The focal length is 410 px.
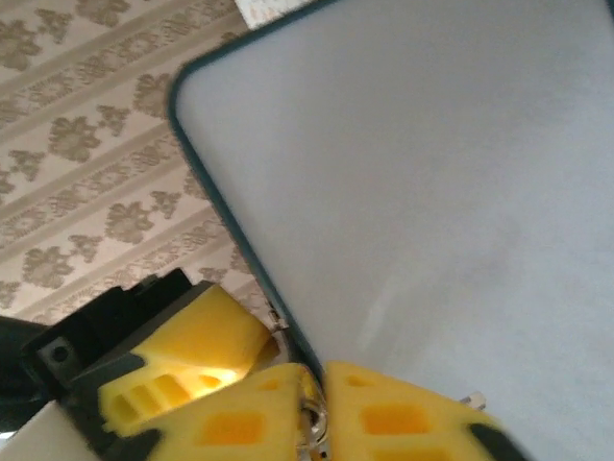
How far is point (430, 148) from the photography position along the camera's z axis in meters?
0.104

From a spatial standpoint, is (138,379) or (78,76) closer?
(138,379)

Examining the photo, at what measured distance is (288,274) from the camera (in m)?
0.096

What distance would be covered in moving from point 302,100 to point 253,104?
0.011 metres

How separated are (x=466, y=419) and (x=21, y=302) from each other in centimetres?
71.2

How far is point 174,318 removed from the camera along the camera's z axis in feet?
0.406

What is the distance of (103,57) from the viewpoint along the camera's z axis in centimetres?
57.3

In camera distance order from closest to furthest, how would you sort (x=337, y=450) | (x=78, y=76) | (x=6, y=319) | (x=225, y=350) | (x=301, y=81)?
(x=337, y=450), (x=301, y=81), (x=225, y=350), (x=6, y=319), (x=78, y=76)

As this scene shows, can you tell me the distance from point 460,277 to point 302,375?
0.052 meters

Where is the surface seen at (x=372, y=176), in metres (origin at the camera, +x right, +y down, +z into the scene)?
(0.016, -0.013, 0.100)

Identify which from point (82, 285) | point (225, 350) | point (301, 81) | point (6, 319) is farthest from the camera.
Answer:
point (82, 285)

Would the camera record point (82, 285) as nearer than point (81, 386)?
No

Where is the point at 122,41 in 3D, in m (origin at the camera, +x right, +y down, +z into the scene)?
(-0.264, -0.271, 0.574)

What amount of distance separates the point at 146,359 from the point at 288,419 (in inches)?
2.67

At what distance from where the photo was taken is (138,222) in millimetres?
623

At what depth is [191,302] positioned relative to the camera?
0.129 m

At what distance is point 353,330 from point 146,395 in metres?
0.071

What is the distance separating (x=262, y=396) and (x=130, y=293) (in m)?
0.121

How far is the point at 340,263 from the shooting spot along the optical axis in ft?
0.326

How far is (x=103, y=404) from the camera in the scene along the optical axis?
0.133 m

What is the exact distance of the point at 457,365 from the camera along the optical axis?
0.375 feet

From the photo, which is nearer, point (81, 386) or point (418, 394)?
point (418, 394)

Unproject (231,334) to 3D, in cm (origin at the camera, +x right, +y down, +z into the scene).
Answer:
(-2.2, 3.0, 11.9)
